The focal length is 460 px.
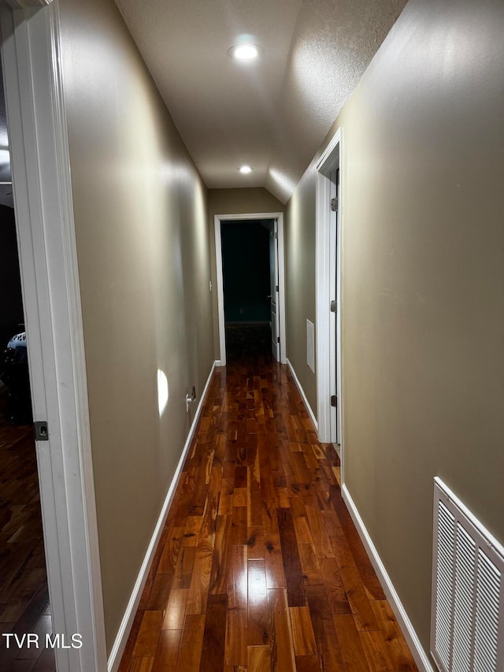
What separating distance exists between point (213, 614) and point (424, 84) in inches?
76.4

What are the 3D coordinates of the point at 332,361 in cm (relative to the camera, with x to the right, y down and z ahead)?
(60, 19, 344)

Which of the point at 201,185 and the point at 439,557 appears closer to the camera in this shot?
the point at 439,557

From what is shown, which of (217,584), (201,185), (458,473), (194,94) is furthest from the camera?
(201,185)

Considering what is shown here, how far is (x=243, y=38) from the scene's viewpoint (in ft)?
6.95

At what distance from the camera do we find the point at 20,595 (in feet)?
6.22

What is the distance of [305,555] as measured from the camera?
2133 mm

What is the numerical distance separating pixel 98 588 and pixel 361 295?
1.54m

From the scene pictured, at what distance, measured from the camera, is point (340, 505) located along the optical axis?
102 inches

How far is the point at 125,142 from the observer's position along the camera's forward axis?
1888 millimetres

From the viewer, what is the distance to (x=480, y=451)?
1064 millimetres

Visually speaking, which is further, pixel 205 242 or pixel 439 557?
pixel 205 242

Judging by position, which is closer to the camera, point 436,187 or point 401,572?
point 436,187

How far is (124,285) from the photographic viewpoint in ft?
5.90

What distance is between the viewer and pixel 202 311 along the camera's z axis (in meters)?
4.85

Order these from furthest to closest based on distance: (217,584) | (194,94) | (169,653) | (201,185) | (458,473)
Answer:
(201,185) > (194,94) > (217,584) > (169,653) > (458,473)

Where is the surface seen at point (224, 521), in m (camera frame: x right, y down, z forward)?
(-0.14, 0.98, 2.46)

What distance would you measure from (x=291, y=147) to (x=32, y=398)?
3.06 meters

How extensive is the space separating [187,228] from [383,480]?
8.85ft

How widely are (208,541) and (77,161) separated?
180 centimetres

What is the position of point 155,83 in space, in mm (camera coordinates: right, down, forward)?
(-537, -1403, 2576)

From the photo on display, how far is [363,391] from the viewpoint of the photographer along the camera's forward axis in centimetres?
214

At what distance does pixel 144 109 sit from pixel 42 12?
47.2 inches
